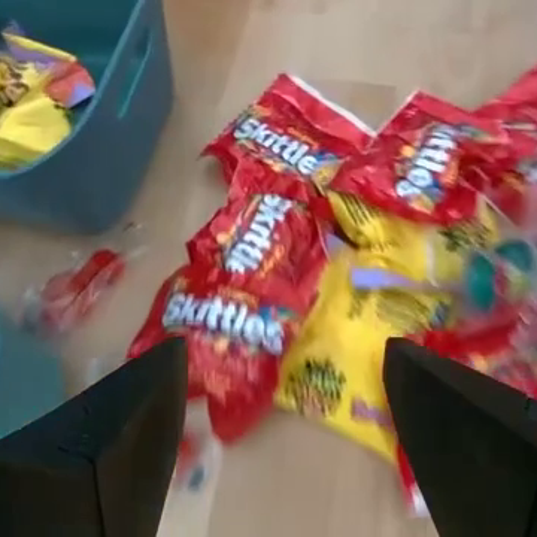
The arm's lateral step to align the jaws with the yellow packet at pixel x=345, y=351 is 3cm to the right.
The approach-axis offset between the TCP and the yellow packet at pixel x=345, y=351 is 8cm.
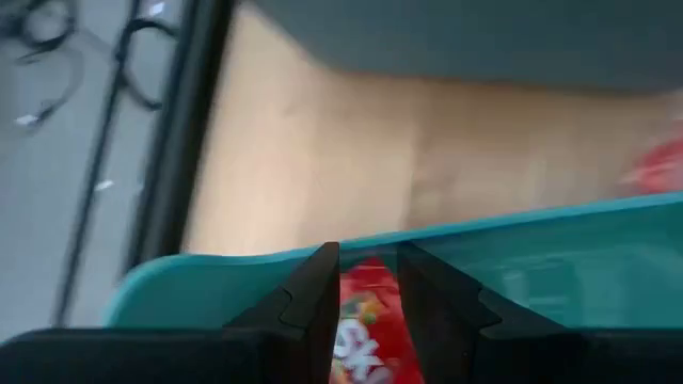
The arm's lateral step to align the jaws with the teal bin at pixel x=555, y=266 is 7cm to the right.
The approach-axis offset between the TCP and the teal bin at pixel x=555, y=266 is 2cm.
